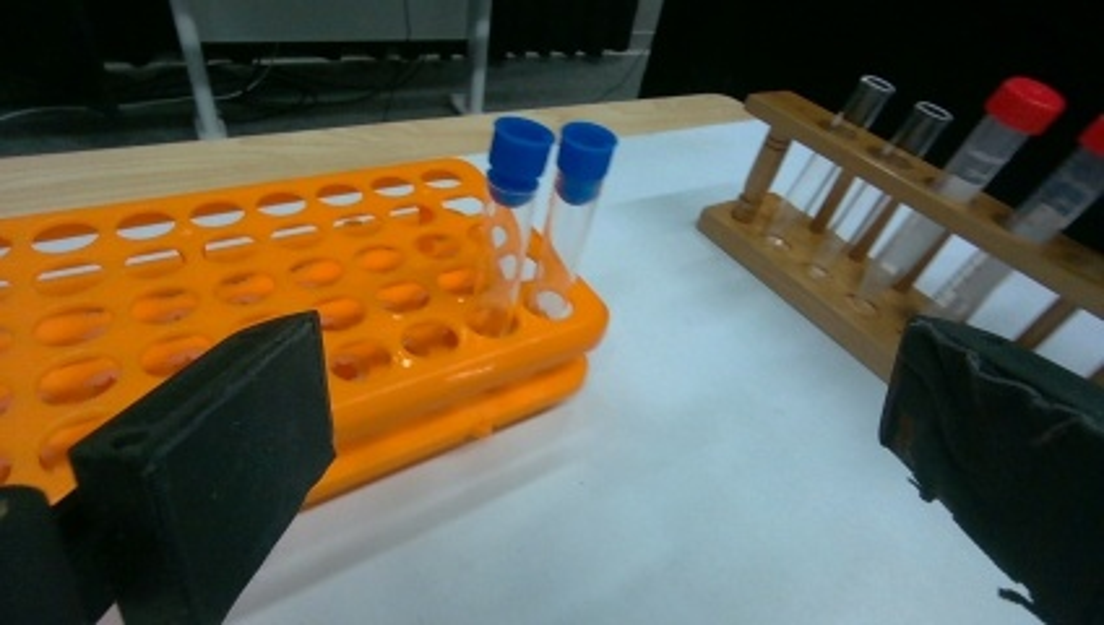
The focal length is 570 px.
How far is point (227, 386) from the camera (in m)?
0.065
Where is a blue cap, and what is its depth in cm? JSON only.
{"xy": [587, 141], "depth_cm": 15.8}
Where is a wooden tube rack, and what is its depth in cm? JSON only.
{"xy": [1061, 264], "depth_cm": 21.1}
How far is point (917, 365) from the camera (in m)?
0.077
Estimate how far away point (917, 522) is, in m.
0.217
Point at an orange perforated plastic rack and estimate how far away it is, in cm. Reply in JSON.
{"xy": [136, 279], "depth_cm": 17.7}
